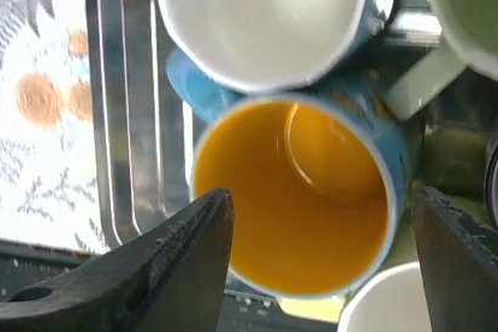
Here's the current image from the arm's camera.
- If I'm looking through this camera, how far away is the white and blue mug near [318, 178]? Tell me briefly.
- 30 cm from the camera.
